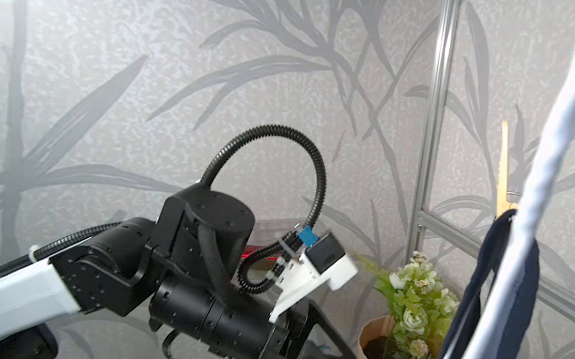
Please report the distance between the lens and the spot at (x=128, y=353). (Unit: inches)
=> 32.4 inches.
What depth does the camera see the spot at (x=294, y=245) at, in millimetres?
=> 345 millimetres.
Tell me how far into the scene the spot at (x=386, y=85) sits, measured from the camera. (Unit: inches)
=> 32.9 inches.
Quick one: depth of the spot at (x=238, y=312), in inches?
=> 12.7 inches.
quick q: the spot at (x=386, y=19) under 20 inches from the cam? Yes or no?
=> No.
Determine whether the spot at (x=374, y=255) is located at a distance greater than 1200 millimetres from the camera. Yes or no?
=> No.
